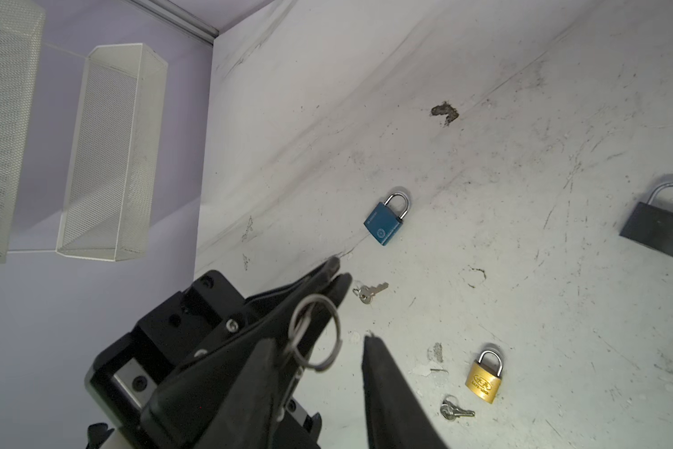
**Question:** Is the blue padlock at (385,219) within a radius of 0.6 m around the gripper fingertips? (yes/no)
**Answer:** yes

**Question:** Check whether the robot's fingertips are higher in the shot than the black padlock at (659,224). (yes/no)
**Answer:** no

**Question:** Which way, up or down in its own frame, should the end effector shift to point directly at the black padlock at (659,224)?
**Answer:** down

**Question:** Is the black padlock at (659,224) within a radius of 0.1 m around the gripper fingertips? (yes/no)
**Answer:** no

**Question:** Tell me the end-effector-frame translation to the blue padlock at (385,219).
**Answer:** right by 0.087 m, down by 0.115 m and forward by 0.242 m

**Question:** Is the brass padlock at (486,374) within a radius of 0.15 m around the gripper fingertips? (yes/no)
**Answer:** no

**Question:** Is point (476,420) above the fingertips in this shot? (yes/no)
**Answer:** no

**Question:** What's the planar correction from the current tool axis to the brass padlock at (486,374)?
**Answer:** right by 0.161 m and down by 0.191 m

